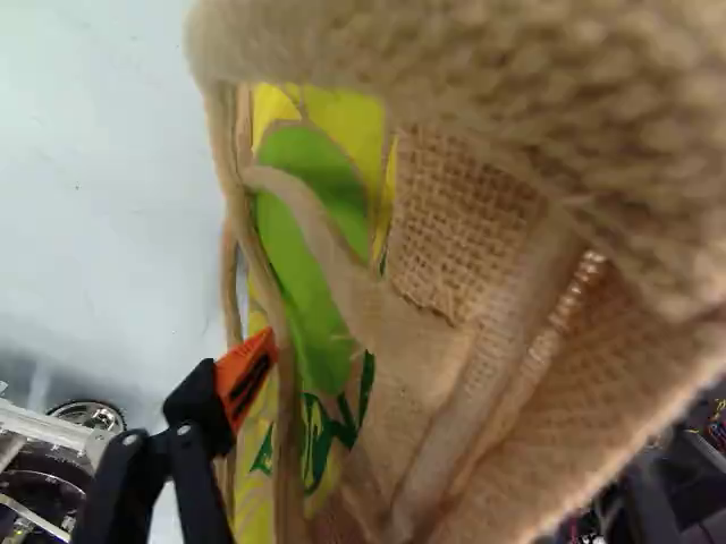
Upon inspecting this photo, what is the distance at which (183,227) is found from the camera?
0.267 meters

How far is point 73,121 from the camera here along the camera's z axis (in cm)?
21.3

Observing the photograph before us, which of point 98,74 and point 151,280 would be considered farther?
point 151,280

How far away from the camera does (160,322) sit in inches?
12.30

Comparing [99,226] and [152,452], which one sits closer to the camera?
[152,452]

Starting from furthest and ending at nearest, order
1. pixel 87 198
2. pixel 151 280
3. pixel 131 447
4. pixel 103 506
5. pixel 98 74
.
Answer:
1. pixel 151 280
2. pixel 87 198
3. pixel 98 74
4. pixel 131 447
5. pixel 103 506

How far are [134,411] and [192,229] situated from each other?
11.66 inches

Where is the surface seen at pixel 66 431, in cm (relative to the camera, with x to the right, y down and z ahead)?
(-34.3, 16.7, 28.9)

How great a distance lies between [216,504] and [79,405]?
44.6 centimetres

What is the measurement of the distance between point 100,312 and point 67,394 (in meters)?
0.157

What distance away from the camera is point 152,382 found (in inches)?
13.85

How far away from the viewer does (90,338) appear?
12.08 inches

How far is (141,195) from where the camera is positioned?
0.248 m

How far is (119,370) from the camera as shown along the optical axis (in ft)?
1.096

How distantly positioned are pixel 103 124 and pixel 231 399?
256mm

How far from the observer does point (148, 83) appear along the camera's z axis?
211 mm

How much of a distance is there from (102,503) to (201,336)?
0.276 meters

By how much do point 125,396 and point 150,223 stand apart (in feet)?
0.840

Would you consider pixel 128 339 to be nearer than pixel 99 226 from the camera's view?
No

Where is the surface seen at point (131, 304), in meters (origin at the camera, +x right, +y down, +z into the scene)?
(-0.267, 0.025, 0.296)

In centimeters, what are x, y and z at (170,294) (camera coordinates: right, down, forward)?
(-22.4, 1.3, 29.8)

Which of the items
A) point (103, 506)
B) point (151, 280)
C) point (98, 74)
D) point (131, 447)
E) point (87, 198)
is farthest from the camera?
point (151, 280)

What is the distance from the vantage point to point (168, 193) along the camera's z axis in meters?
0.251
